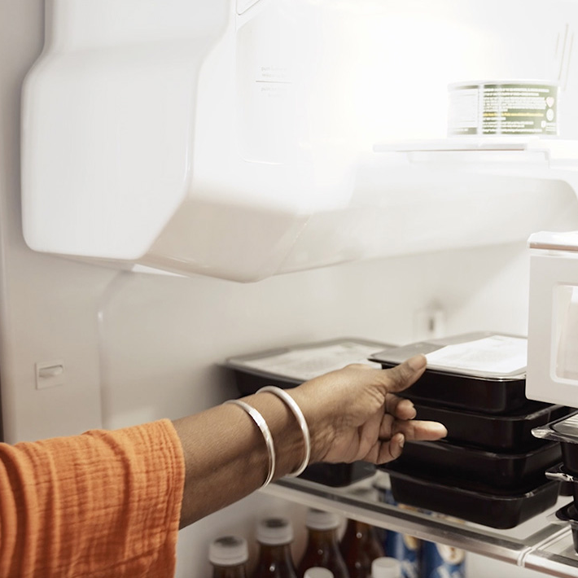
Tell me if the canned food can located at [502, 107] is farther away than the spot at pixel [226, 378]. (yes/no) no
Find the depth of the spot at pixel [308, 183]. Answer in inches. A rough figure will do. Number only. 44
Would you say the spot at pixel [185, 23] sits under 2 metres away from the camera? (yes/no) yes
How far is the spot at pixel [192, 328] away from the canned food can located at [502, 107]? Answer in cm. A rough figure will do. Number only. 39
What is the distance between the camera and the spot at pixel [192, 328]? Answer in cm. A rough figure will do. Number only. 132
